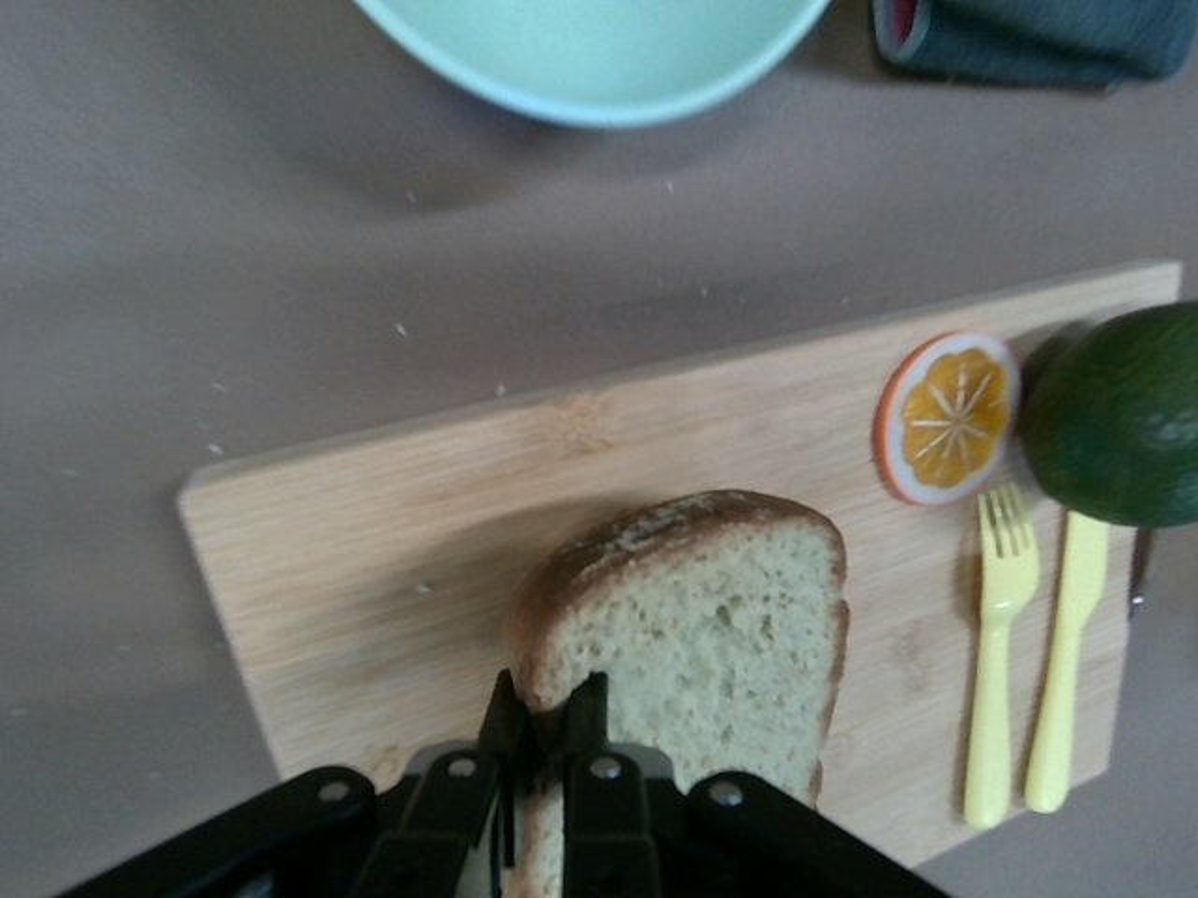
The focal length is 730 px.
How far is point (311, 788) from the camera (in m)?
0.11
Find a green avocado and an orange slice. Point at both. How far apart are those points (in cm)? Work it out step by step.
Green avocado: at (1109, 416), depth: about 20.6 cm
Orange slice: at (946, 412), depth: about 23.3 cm
Offset in the image plane: about 3.5 cm
Depth offset = 23.3 - 20.6 = 2.7 cm
Distance = sqrt(offset in the image plane^2 + depth offset^2) = sqrt(3.5^2 + 2.7^2) = 4.4 cm
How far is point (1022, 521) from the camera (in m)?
0.26
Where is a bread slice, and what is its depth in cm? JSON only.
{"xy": [701, 599], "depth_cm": 16.4}
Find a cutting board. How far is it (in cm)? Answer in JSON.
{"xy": [364, 556], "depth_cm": 18.6}
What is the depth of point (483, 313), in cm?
19.4
